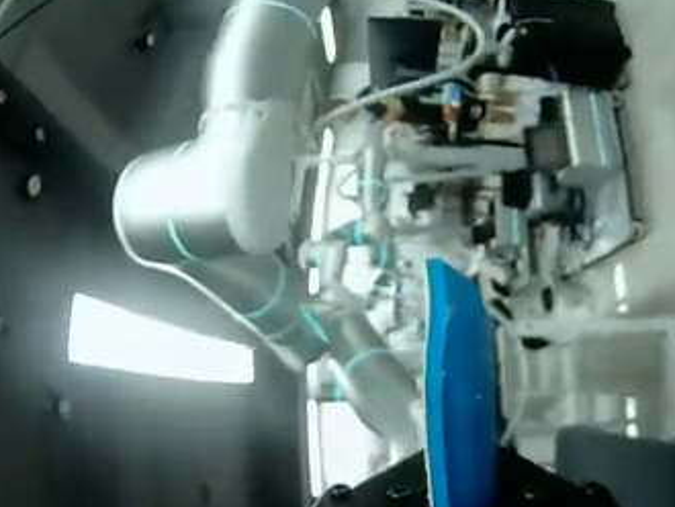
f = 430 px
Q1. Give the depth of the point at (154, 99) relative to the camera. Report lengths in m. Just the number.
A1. 3.1

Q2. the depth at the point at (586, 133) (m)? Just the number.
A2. 1.6

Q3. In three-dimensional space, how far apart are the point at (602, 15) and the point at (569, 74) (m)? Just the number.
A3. 0.4

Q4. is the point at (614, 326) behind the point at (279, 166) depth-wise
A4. yes

